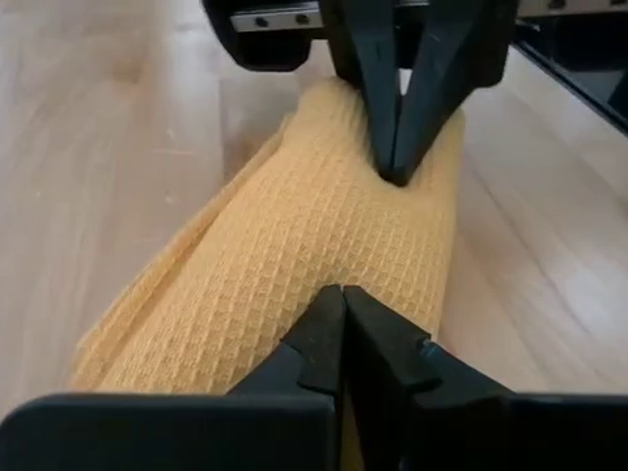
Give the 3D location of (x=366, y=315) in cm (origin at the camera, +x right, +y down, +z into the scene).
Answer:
(1.1, 1.7, 8.7)

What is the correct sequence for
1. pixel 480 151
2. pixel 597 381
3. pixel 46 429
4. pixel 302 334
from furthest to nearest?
pixel 480 151 → pixel 597 381 → pixel 302 334 → pixel 46 429

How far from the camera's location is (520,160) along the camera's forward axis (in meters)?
0.25

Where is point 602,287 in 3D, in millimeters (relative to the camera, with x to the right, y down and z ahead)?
(122, 22, 181)

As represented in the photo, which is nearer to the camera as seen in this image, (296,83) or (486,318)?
(486,318)

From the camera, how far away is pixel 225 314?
0.349 ft

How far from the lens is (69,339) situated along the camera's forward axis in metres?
0.13

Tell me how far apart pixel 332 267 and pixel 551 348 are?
9.4 cm

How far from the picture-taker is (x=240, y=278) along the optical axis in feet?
0.37

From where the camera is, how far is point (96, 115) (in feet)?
0.73

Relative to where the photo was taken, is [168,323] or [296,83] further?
[296,83]

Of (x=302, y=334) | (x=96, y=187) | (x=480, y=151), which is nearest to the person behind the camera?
(x=302, y=334)

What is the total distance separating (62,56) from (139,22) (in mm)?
77

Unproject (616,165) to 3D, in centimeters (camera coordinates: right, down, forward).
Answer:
(18.2, -4.2, 25.8)

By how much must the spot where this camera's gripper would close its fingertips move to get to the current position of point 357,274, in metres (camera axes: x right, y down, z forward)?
(0.005, -0.010, 0.009)

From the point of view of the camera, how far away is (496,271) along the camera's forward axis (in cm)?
18.0

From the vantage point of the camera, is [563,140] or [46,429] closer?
[46,429]

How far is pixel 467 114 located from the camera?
0.29 m

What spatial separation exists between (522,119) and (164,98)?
23.3 centimetres

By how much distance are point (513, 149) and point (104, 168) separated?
22.8cm

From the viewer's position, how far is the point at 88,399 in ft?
0.12

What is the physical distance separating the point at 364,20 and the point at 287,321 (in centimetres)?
12.4

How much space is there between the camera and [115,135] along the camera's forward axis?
0.700 ft

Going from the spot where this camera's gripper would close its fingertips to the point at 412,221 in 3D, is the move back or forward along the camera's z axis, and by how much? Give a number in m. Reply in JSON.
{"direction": "forward", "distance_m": 0.029}

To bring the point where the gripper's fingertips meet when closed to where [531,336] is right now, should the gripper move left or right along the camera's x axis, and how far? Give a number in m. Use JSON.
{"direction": "right", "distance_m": 0.073}

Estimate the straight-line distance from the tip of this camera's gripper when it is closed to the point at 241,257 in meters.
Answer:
0.03
